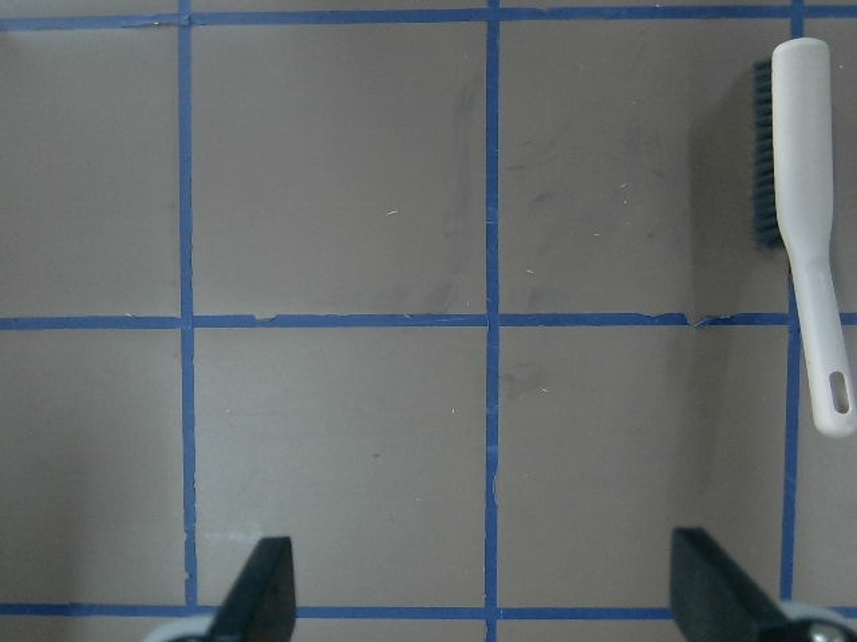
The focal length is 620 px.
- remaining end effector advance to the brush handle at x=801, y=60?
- 0.294m.
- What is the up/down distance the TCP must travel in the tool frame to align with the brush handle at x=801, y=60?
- 0.211m up.
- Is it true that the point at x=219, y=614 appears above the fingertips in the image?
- No.
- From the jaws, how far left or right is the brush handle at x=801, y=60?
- 0.242m right.
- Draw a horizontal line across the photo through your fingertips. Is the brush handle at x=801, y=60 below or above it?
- Above.
